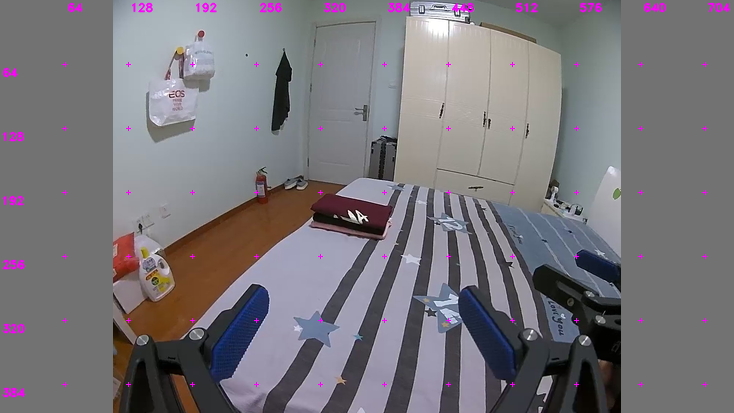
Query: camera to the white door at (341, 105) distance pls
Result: 8.3 feet.
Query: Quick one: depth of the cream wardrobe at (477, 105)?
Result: 5.5 feet.
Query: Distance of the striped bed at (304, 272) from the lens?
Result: 2.1 feet.
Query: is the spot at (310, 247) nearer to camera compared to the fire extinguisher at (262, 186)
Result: Yes.
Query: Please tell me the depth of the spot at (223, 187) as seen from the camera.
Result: 5.7 feet.
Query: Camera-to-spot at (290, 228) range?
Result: 5.9 feet.
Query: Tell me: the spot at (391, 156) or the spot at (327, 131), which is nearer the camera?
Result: The spot at (391, 156).
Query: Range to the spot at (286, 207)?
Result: 7.1 feet.
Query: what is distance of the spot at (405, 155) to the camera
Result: 6.6 feet.
